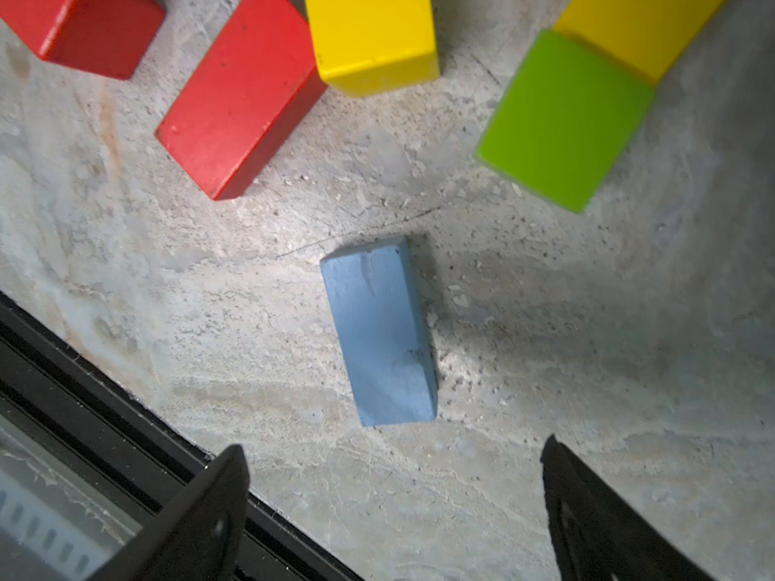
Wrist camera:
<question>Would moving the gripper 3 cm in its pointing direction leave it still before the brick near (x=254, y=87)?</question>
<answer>Yes.</answer>
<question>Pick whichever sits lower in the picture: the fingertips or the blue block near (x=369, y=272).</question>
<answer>The fingertips.</answer>
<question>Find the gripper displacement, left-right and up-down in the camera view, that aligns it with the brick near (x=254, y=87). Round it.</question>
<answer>Left by 4 cm, up by 8 cm.</answer>
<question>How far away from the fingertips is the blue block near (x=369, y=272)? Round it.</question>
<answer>5 cm.</answer>
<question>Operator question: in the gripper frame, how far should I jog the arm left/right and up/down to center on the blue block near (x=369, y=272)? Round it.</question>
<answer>Left by 1 cm, up by 3 cm.</answer>
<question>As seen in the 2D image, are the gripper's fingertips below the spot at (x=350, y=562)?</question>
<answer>No.</answer>
